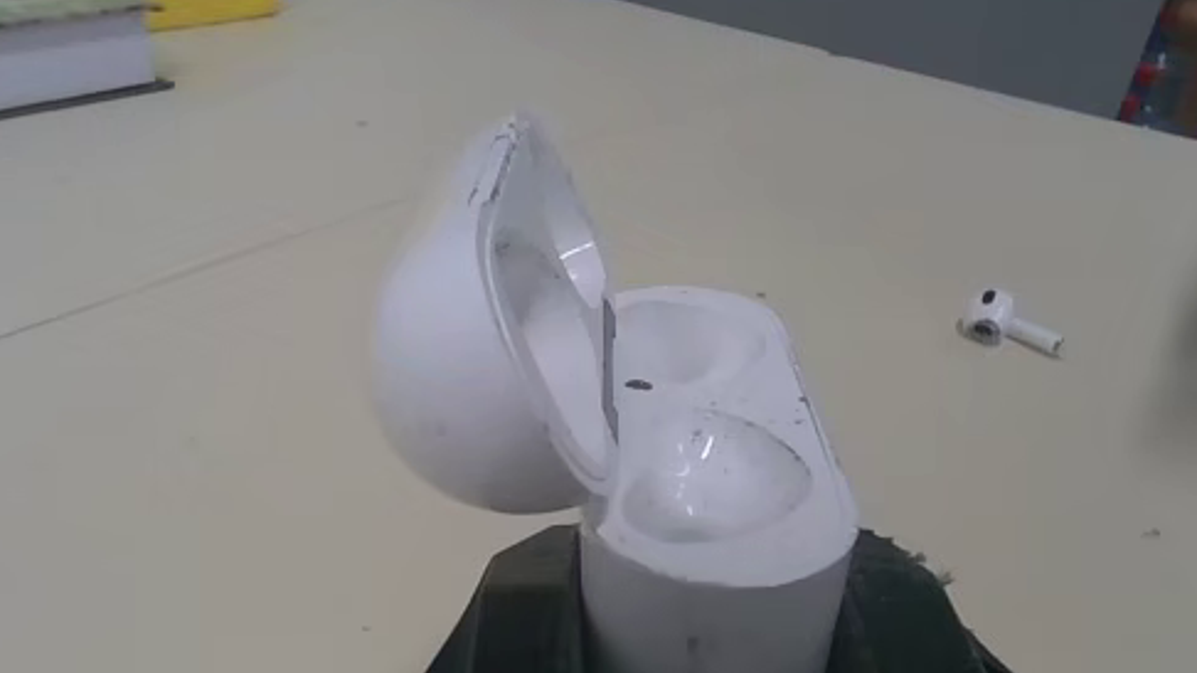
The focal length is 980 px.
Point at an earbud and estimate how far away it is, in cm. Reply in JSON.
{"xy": [988, 321], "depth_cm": 29.2}
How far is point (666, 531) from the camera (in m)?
0.070
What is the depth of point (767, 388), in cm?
8.5
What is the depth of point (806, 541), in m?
0.070
